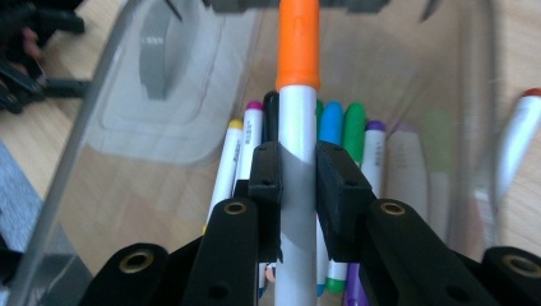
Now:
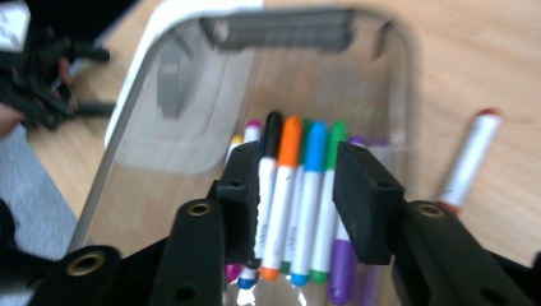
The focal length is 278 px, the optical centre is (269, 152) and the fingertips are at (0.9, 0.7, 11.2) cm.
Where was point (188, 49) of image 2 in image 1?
[176, 10]
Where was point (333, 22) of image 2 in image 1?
out of view
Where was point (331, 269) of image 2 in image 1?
[347, 277]
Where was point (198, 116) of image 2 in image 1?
[189, 96]
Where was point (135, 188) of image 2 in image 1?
[116, 177]
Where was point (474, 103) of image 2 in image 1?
[515, 82]
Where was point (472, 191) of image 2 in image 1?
[513, 186]
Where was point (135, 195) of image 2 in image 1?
[117, 185]
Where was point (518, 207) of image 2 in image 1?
out of view
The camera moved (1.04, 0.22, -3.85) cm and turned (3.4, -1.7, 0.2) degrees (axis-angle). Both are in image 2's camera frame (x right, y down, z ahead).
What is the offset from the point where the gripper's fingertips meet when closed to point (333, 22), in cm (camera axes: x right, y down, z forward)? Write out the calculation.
Match in image 1: out of view, so can't triangulate
Estimated depth ≈ 15.8 cm
Right of the camera = (x − centre x) × depth / focal length = (333 − 269) × 15.8 / 278 = 3.6 cm
Down from the camera = (y − centre y) × depth / focal length = (22 − 152) × 15.8 / 278 = -7.4 cm
Offset = (right, down, depth) − fingertips = (3.6, -7.4, 15.8) − (0.9, 0.7, 11.2) = (2.7, -8.1, 4.6) cm
If I closed now, would that point be between the fingertips? no
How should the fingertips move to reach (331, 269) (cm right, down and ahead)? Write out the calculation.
Match in image 1: (347, 277)
Lens distortion: small
Corrected for the turn = (347, 277) rotated by (-3.4, 1.7, -0.2) degrees = (359, 298)
Disparity in y = 298 − 269 = 29 px
Pixels from centre = 298 − 152 = 146 px
Depth = (focal length × move down − pixels from centre × move ahead) / disparity = (278 × 0.22 − 146 × (-3.85)) / 29 = (61.16 − (-562.1)) / 29 = 623.26 / 29 = 21.5 cm
Right of the camera = (x − centre x) × depth / focal length = (331 − 269) × 21.5 / 278 = 4.8 cm
Down from the camera = (y − centre y) × depth / focal length = (269 − 152) × 21.5 / 278 = 9.0 cm
Offset = (right, down, depth) − fingertips = (4.8, 9.0, 21.5) − (0.9, 0.7, 11.2) = (3.9, 8.3, 10.3) cm
If I closed now, would that point be between the fingertips? no
